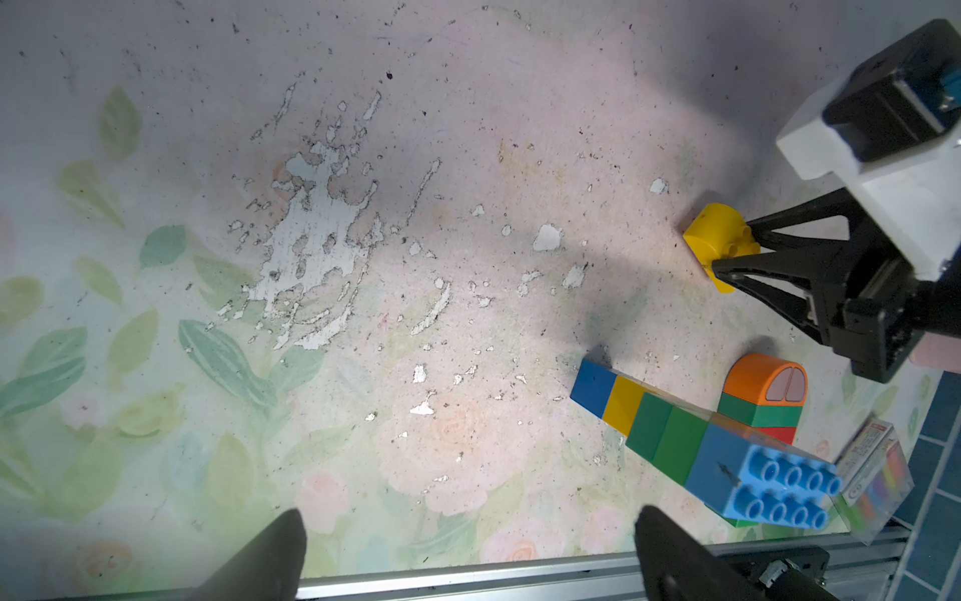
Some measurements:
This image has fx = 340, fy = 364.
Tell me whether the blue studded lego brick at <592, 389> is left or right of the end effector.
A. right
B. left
A
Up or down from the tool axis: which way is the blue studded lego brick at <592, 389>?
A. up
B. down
B
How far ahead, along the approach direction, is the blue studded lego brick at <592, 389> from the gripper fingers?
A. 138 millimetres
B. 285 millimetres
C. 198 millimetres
A
